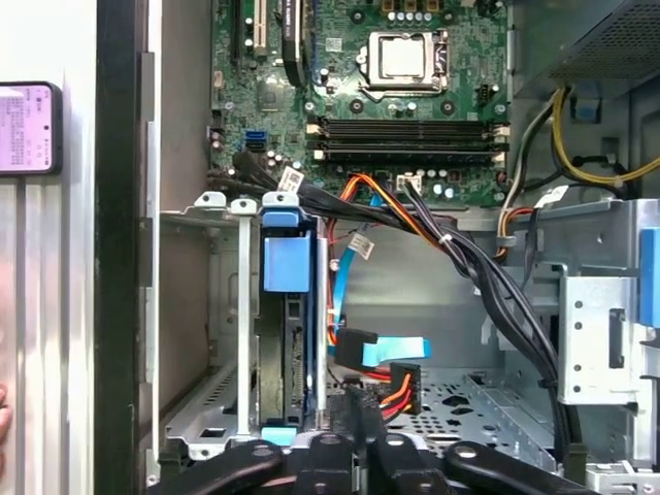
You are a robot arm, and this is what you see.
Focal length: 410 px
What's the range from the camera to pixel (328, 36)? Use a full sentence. The distance between the lens and pixel (328, 36) is 33.9 cm.
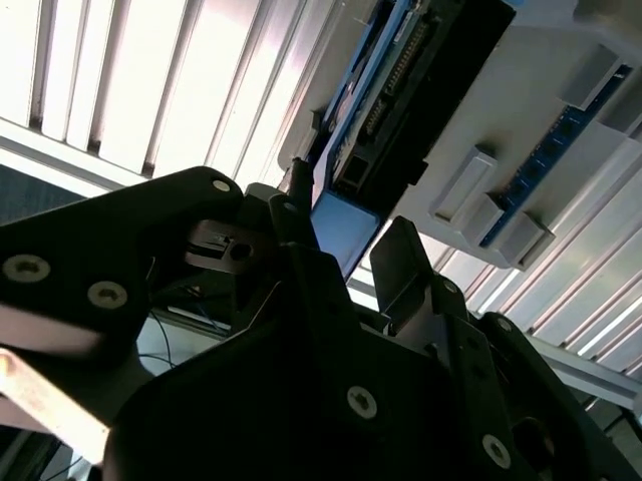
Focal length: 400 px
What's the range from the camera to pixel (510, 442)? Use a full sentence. The distance between the lens and pixel (510, 442) is 6.9 cm.
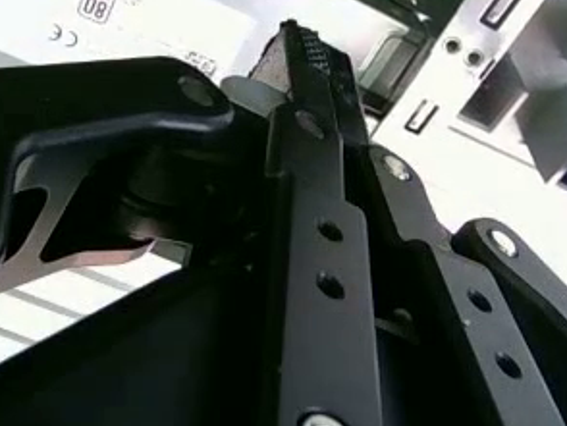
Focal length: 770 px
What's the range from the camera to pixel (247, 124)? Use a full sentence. The distance between the lens and pixel (247, 124) is 12.0 cm.
